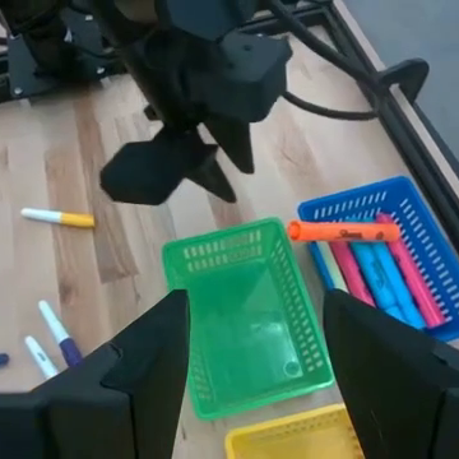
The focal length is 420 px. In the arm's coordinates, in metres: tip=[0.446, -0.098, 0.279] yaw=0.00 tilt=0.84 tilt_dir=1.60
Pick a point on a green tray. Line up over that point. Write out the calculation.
Green tray: pixel (259, 357)
Where the gripper would land: (239, 402)
Offset right in the picture ≈ 0.020 m
Offset up in the picture ≈ 0.039 m
Picture right, in the arm's axes = (cos(yaw), sin(yaw)) = (cos(0.00), sin(0.00)) = (1.000, 0.000)
Picture up, in the arm's axes = (-sin(yaw), cos(yaw)) = (0.000, 1.000)
Move = offset right * picture right + offset up * picture up = 0.020 * (1.000, 0.000) + 0.039 * (0.000, 1.000) = (0.020, 0.039) m
Target = tip + move = (0.446, -0.098) + (0.020, 0.039) = (0.466, -0.059) m
Length of the move = sqrt(0.020^2 + 0.039^2) = 0.044 m
Lined up to begin with (within 0.02 m)? 0.044 >= 0.02, so no
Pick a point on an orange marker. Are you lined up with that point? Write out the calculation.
Orange marker: pixel (305, 230)
Where the gripper would land: (239, 402)
Offset right in the picture ≈ 0.059 m
Offset up in the picture ≈ 0.130 m
Picture right, in the arm's axes = (cos(yaw), sin(yaw)) = (cos(0.00), sin(0.00)) = (1.000, 0.000)
Picture up, in the arm's axes = (-sin(yaw), cos(yaw)) = (0.000, 1.000)
Move = offset right * picture right + offset up * picture up = 0.059 * (1.000, 0.000) + 0.130 * (0.000, 1.000) = (0.059, 0.130) m
Target = tip + move = (0.446, -0.098) + (0.059, 0.130) = (0.505, 0.032) m
Length of the move = sqrt(0.059^2 + 0.130^2) = 0.143 m
Lined up (within 0.02 m)? 0.143 >= 0.02, so no
